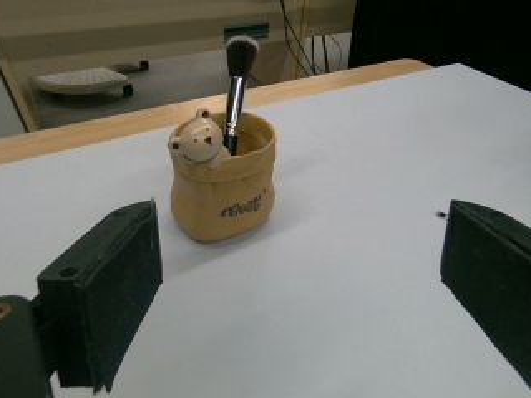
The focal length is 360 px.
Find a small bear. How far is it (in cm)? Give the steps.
Location: (196, 145)
Opposite edges: (184, 124), (221, 163)
Size in pixels = sqrt((221 - 184)^2 + (163 - 124)^2) = 54 px
True size: about 3.4 cm
Depth = focal length * true size / size in pixels = 360 * 3.4 / 54 = 22.7 cm
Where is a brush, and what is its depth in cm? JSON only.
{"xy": [243, 45], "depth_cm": 27.3}
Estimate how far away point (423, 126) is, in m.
0.450
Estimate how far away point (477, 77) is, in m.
0.590
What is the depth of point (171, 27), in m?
1.367
